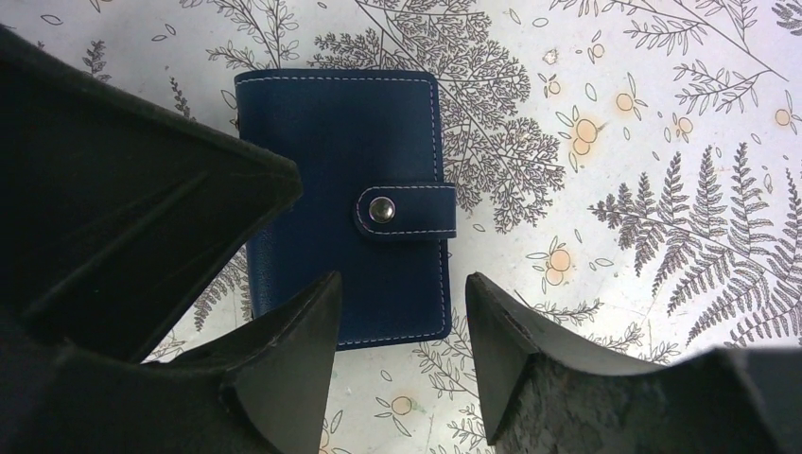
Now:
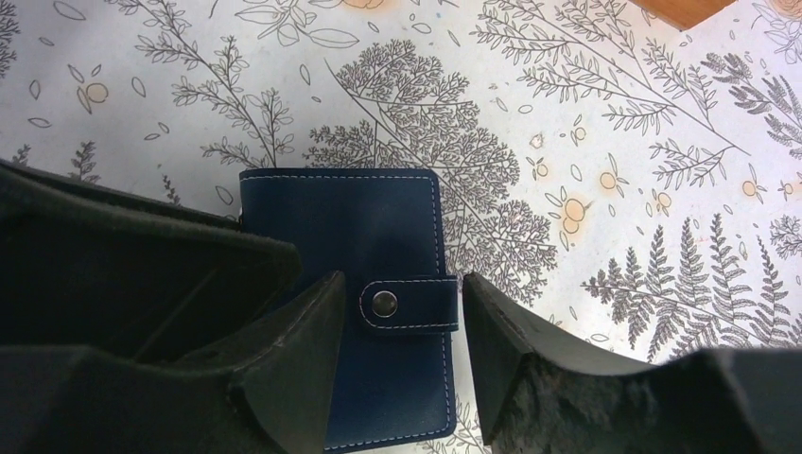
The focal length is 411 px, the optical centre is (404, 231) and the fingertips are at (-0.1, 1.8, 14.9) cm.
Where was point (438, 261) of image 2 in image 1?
[436, 169]
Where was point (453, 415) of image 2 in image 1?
[449, 320]
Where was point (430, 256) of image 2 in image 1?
[427, 163]
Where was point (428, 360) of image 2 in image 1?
[425, 266]
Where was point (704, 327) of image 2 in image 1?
[716, 259]
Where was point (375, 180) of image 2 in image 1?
[371, 82]
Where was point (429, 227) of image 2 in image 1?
[427, 134]
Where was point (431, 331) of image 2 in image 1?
[429, 237]
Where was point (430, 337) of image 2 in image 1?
[427, 243]
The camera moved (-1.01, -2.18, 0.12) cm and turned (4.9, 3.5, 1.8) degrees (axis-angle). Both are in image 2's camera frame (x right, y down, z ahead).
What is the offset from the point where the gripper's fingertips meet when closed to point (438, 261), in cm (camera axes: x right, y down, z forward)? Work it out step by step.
In image 1: (436, 169)
Lens distortion: small
With the camera's turn undone = (436, 169) rotated by (-4.9, -3.5, -1.8) degrees = (409, 204)
Shift in y = 204 - 261 = -57 px
Pixels from centre = 204 - 231 = -27 px
Depth = (focal length * move down - pixels from centre * move ahead) / shift = (411 * (-2.18) - (-27) * 0.12) / (-57) = (-895.98 - (-3.24)) / (-57) = -892.74 / (-57) = 15.7 cm
Right of the camera = (x - centre x) * depth / focal length = (438 - 404) * 15.7 / 411 = 1.3 cm
Down from the camera = (y - centre y) * depth / focal length = (261 - 231) * 15.7 / 411 = 1.1 cm
Offset = (right, down, depth) - fingertips = (1.3, 1.1, 15.7) - (-0.1, 1.8, 14.9) = (1.4, -0.7, 0.8) cm
Between the fingers? maybe
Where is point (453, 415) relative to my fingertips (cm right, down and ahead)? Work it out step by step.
In image 1: (449, 320)
Lens distortion: small
With the camera's turn undone = (449, 320) rotated by (-4.9, -3.5, -1.8) degrees = (428, 356)
Shift in y = 356 - 415 = -59 px
Pixels from centre = 356 - 231 = 125 px
Depth = (focal length * move down - pixels from centre * move ahead) / shift = (411 * (-2.18) - 125 * 0.12) / (-59) = (-895.98 - 15) / (-59) = -910.98 / (-59) = 15.4 cm
Right of the camera = (x - centre x) * depth / focal length = (453 - 404) * 15.4 / 411 = 1.8 cm
Down from the camera = (y - centre y) * depth / focal length = (415 - 231) * 15.4 / 411 = 6.9 cm
Offset = (right, down, depth) - fingertips = (1.8, 6.9, 15.4) - (-0.1, 1.8, 14.9) = (1.9, 5.1, 0.5) cm
Between the fingers? no
